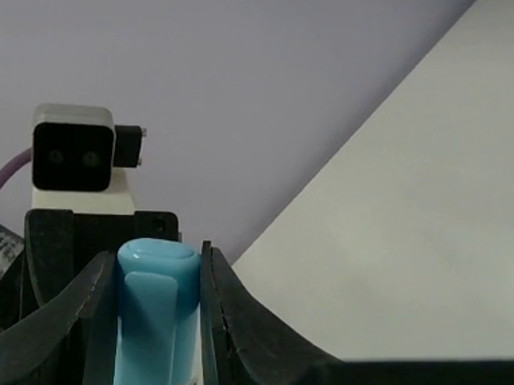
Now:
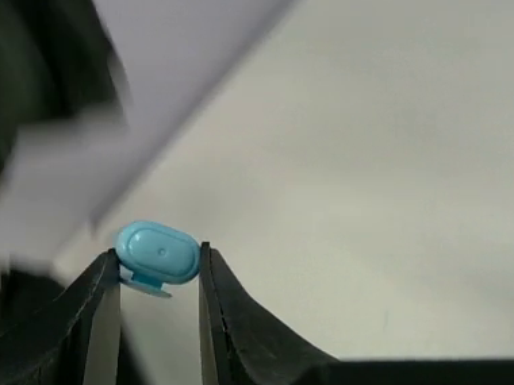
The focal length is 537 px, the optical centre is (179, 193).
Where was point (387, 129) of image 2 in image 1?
[487, 225]
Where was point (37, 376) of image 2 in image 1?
on the gripper
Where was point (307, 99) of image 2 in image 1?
[404, 178]
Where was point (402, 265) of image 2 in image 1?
out of view
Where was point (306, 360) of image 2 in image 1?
on the gripper
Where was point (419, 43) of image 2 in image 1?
out of view
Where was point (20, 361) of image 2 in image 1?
on the gripper
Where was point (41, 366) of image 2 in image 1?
on the gripper
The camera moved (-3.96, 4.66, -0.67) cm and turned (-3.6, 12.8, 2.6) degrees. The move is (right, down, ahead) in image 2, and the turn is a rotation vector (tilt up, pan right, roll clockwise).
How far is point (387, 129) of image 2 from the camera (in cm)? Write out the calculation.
In image 1: (487, 225)
Lens distortion: small
With the camera's turn undone = (487, 225) rotated by (3.6, -12.8, -2.6) degrees = (344, 180)
Parallax in y = 180 - 129 = 51 px
Pixels from centre = 180 - 193 = -13 px
Depth = (focal length * move down - pixels from centre * move ahead) / parallax = (537 * 4.66 - (-13) * (-0.67)) / 51 = (2502.42 - 8.71) / 51 = 2493.71 / 51 = 48.9 cm
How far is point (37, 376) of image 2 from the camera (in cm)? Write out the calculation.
In image 1: it moves with the camera, so can't triangulate
Depth ~ 6.7 cm
